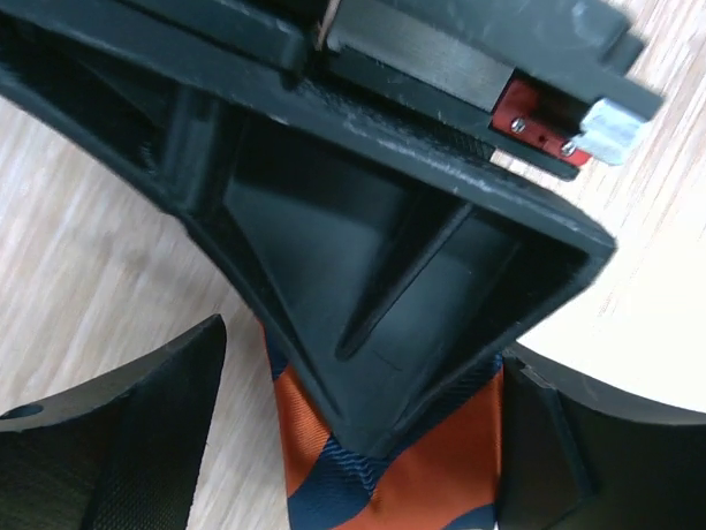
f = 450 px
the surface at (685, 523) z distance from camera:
5.5 cm
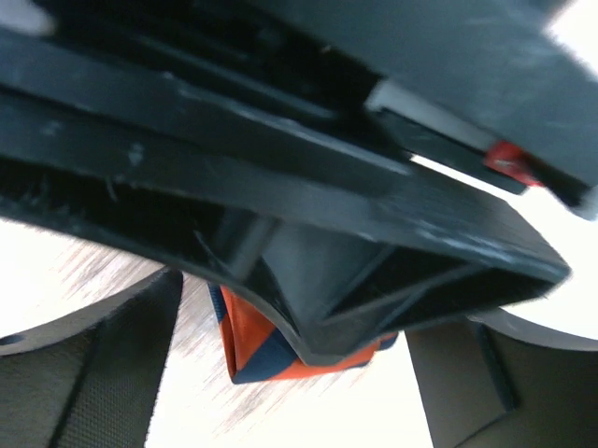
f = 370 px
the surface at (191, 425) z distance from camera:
16.1 cm
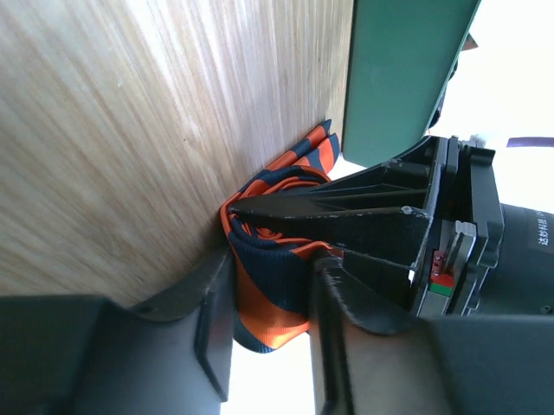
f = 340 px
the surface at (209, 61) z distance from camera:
10.3 cm
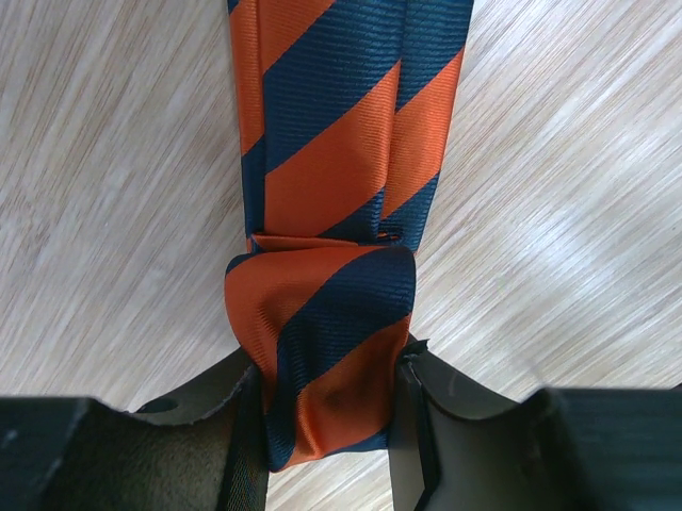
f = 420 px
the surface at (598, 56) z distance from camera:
11.1 cm
